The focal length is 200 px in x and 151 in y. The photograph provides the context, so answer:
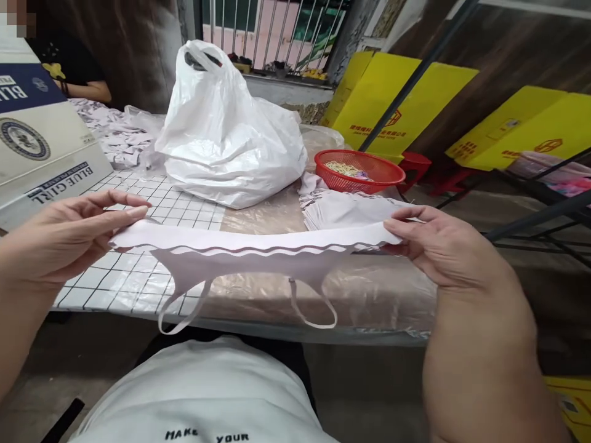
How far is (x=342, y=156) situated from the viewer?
87.3 centimetres

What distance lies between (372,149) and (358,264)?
1824mm

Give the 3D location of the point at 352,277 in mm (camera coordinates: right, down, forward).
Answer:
(116, 163, 462)

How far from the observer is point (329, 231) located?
232 mm

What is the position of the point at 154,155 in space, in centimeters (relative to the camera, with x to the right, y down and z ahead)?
(-45.4, -28.3, 54.8)

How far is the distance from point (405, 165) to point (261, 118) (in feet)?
7.292

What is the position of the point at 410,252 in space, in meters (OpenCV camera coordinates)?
(0.132, 0.050, 0.275)

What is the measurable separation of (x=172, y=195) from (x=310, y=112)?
191.0cm

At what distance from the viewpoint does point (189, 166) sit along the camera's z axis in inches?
17.19

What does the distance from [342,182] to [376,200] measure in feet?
0.713

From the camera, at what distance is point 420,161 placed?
2.245 meters

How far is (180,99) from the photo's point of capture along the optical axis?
0.370 m

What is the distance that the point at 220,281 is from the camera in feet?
1.150

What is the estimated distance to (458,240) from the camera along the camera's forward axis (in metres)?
0.222

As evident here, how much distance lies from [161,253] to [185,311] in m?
0.167

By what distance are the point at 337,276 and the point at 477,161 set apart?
235.7 cm

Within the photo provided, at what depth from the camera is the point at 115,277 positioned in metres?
0.293

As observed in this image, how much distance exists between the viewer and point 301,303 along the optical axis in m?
0.381
